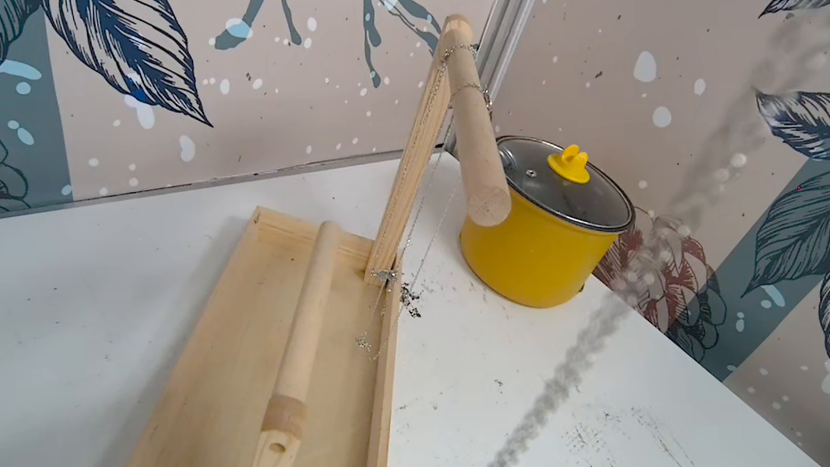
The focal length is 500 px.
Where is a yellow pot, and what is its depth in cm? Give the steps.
Pixel: (533, 255)
Edges: (486, 283), (585, 154)
Span in pixels = √((585 − 486)² + (283 − 154)²) = 163 px
True span ≈ 16.7 cm
Distance = focal length × true span / span in pixels = 500 × 16.7 / 163 = 51.2 cm
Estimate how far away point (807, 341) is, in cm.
56.1
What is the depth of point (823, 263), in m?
0.53
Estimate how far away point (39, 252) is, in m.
0.41
